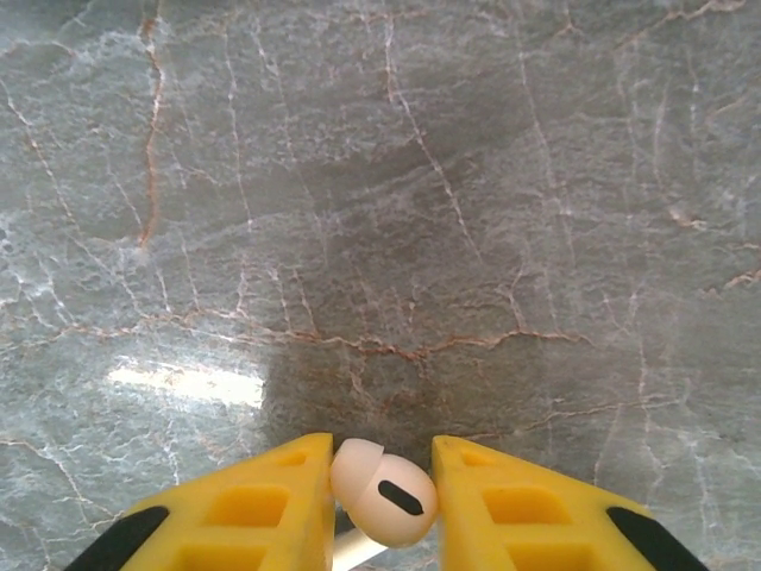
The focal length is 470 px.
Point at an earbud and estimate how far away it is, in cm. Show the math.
Pixel: (384, 493)
Edge pixels: (362, 530), (400, 458)
Span in the image = √((400 − 362)² + (530 − 458)²) = 81 px
Physical span ≈ 1.4 cm
Distance from the camera = focal length × physical span / span in the image = 470 × 1.4 / 81 = 8.1 cm
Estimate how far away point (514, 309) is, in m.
0.084
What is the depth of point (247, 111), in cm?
7.7
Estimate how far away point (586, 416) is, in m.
0.089
